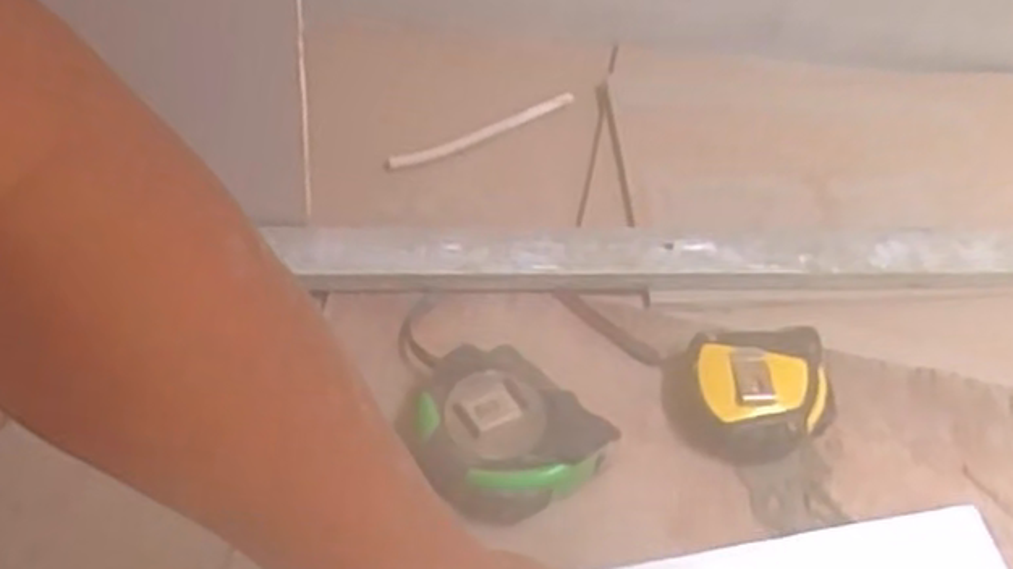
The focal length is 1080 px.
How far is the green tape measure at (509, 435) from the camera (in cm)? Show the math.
Edges: (435, 364), (587, 480)
Real size ≈ 9.9 cm
Size in pixels = sqrt((587 - 435)^2 + (480 - 364)^2) = 191 px
Distance = focal length * real size / size in pixels = 1080 * 9.9 / 191 = 56.0 cm
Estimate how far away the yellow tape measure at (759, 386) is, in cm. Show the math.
Edges: (663, 396), (834, 397)
Real size ≈ 9.3 cm
Size in pixels = sqrt((834 - 663)^2 + (397 - 396)^2) = 171 px
Distance = focal length * real size / size in pixels = 1080 * 9.3 / 171 = 58.7 cm
